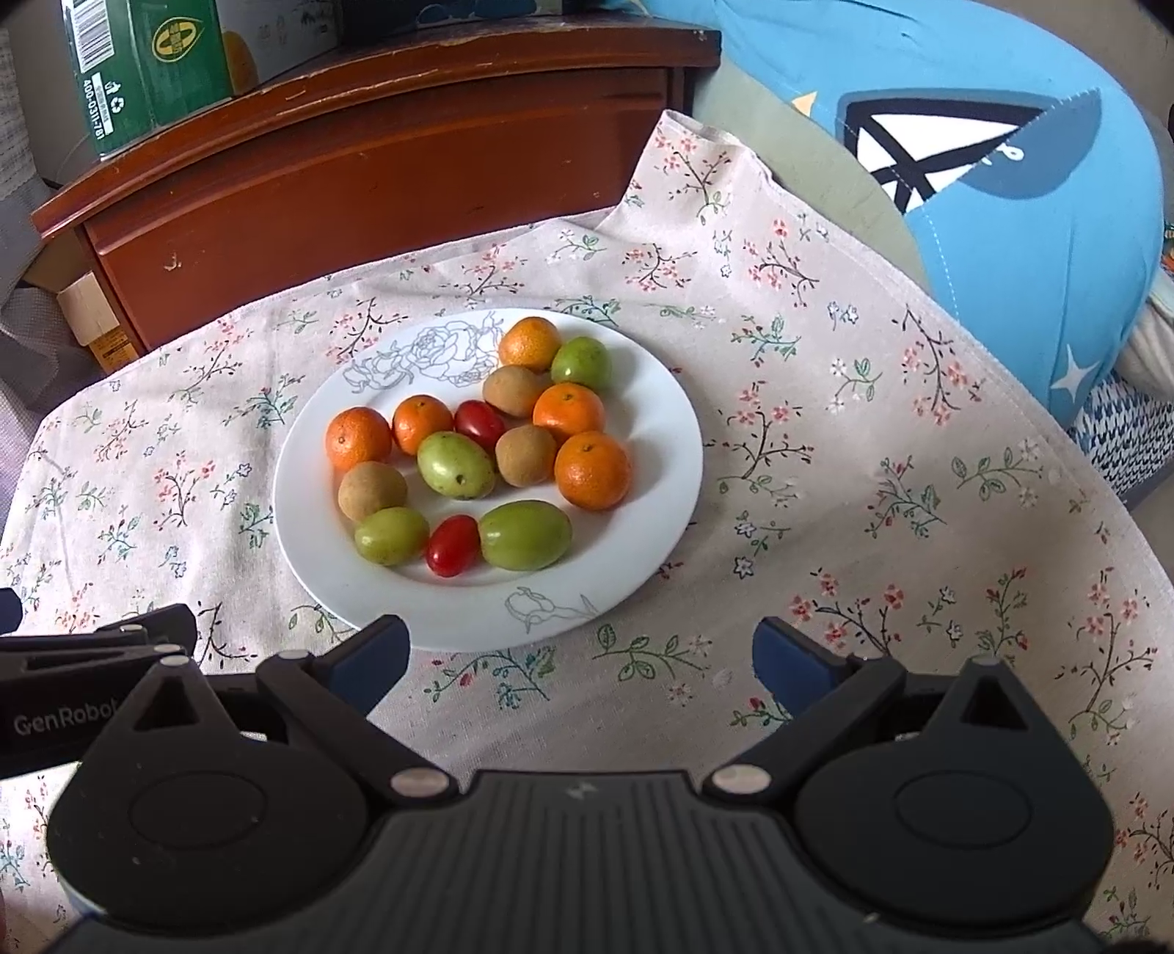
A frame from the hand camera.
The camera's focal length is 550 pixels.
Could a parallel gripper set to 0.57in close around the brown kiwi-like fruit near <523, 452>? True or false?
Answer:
false
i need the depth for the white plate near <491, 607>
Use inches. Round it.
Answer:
8in
